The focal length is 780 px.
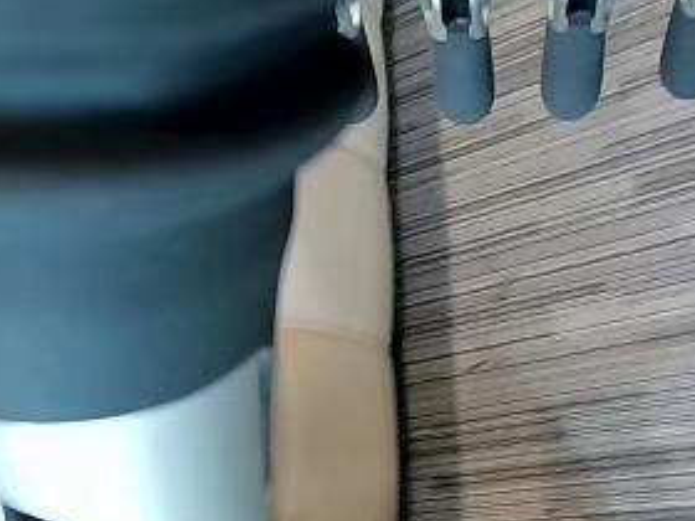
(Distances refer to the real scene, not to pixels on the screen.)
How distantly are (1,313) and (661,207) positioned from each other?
2.100 ft

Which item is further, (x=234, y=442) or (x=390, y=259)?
(x=390, y=259)

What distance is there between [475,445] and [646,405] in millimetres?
161

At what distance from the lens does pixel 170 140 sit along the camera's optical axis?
2.69 inches

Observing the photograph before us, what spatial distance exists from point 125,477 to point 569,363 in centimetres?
59.9

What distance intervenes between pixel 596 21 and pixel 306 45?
0.109 metres

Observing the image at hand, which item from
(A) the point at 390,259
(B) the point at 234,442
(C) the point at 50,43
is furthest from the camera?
(A) the point at 390,259

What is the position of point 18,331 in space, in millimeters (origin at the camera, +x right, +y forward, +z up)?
(-34, 86, -7)

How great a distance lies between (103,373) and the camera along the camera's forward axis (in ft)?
0.315

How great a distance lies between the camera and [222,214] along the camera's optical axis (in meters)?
0.079

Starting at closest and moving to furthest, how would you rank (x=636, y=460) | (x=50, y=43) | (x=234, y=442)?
(x=50, y=43), (x=234, y=442), (x=636, y=460)

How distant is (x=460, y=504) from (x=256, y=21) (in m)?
0.685

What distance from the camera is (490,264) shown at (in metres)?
0.735

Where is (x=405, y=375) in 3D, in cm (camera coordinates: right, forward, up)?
(5.8, 76.7, -11.4)

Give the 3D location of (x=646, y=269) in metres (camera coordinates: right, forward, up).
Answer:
(0.252, 0.640, -0.007)

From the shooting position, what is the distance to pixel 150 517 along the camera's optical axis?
0.117m

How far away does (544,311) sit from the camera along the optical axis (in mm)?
689

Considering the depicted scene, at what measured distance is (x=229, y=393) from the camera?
110 millimetres

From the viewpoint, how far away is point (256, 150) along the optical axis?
72mm

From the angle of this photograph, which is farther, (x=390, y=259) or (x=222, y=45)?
(x=390, y=259)

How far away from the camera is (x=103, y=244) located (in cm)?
7.2

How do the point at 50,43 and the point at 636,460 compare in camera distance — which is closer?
the point at 50,43
